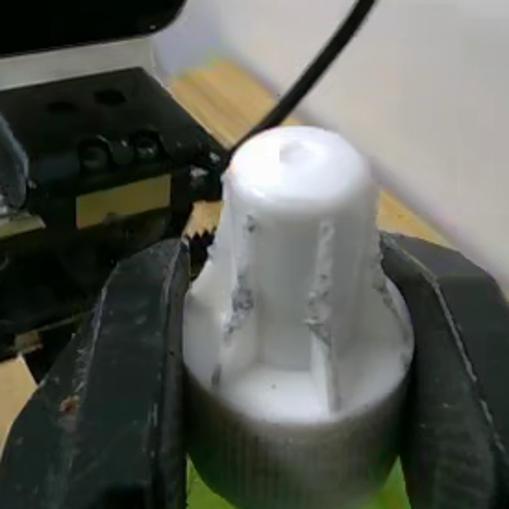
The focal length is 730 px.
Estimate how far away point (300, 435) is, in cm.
7.2
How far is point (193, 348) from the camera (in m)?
0.077
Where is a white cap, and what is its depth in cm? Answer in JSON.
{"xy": [297, 322], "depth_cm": 7.1}
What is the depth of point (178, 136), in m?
0.135
